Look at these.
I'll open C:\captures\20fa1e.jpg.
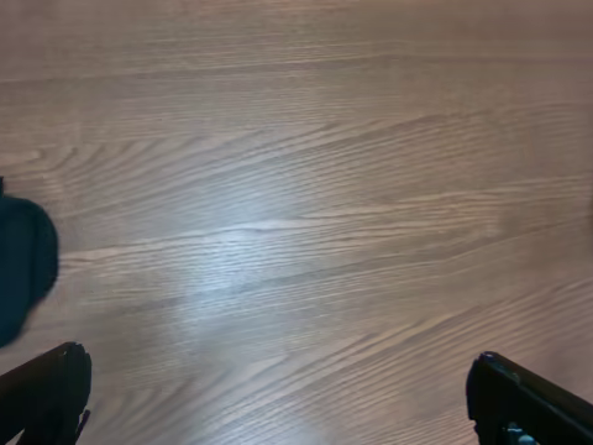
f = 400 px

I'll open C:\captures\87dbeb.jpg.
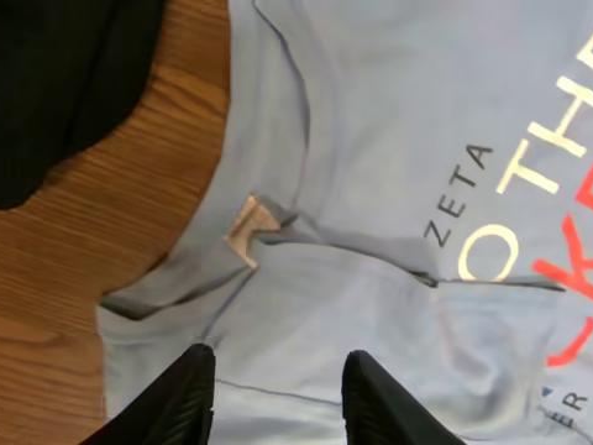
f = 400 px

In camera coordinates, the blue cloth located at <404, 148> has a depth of 22 cm.
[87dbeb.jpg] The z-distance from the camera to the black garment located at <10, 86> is 15 cm.
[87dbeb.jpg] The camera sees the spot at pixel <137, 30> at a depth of 17 cm.
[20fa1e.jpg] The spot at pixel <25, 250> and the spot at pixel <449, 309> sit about 51 cm from each other.
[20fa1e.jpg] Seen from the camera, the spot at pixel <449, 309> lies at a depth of 55 cm.
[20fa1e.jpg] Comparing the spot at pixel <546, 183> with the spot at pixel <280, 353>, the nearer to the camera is the spot at pixel <280, 353>.
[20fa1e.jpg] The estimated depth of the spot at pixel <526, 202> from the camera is 62 cm.
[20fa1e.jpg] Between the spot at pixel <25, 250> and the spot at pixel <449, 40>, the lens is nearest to the spot at pixel <25, 250>.
